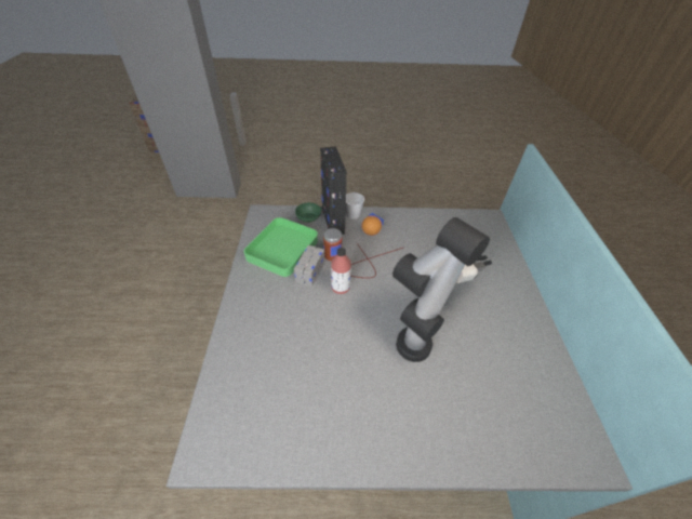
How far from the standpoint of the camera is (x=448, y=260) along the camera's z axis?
2.786 ft

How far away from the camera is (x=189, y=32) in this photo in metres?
1.988

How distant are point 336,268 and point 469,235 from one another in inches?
18.67

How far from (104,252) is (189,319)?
0.896m

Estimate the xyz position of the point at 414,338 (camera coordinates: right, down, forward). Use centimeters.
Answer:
(19.8, 22.9, 102.0)

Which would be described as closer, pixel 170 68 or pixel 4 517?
pixel 4 517

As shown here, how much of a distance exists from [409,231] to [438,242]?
630mm

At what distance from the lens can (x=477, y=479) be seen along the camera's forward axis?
86.4 centimetres

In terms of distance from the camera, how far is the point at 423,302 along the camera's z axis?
3.078 feet

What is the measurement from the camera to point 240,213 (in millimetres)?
2695

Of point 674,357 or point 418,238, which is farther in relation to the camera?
point 418,238

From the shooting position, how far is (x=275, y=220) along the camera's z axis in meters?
1.450

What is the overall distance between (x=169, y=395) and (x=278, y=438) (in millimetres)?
1094

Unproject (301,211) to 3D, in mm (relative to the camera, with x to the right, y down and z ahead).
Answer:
(-193, -207, 1525)

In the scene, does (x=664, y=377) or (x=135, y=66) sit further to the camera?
(x=135, y=66)

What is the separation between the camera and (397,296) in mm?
1241

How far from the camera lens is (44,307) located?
207.0 centimetres
